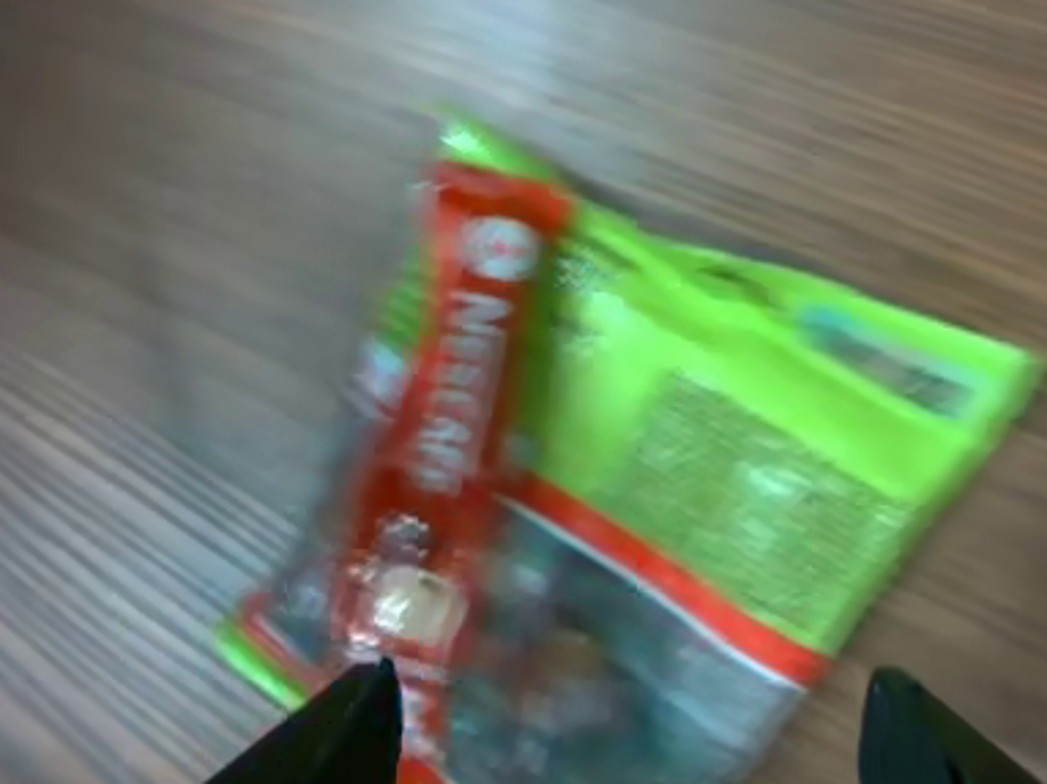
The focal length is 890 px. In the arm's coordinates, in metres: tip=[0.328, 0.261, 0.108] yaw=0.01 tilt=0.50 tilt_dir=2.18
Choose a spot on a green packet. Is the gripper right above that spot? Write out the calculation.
Green packet: pixel (761, 416)
Spot straight below the gripper: (772, 529)
Offset right in the image ≈ -0.003 m
Offset up in the image ≈ 0.025 m
Image right, in the arm's axes = (cos(yaw), sin(yaw)) = (cos(0.01), sin(0.01)) = (1.000, 0.010)
Image up, in the arm's axes = (-sin(yaw), cos(yaw)) = (-0.010, 1.000)
Move = offset right · image right + offset up · image up = -0.003 · (1.000, 0.010) + 0.025 · (-0.010, 1.000) = (-0.003, 0.025) m
Goal = tip + move = (0.328, 0.261) + (-0.003, 0.025) = (0.325, 0.286) m
Distance to move = √((-0.003)² + 0.025²) = 0.025 m
Lined up (within 0.02 m)? 0.025 ≥ 0.02, so no
